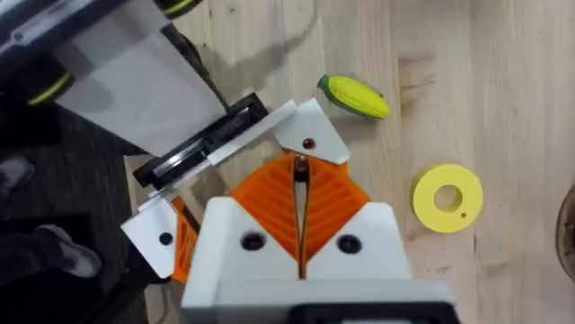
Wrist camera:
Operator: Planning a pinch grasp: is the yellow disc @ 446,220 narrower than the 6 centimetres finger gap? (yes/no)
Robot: No
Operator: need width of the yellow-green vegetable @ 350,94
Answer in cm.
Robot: About 3.5 centimetres across.
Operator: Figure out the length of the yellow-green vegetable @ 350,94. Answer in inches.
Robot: 3.6 inches.
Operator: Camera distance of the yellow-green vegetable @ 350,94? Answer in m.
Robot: Its depth is about 0.384 metres.
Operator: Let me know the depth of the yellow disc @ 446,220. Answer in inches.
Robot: Close to 16.4 inches.
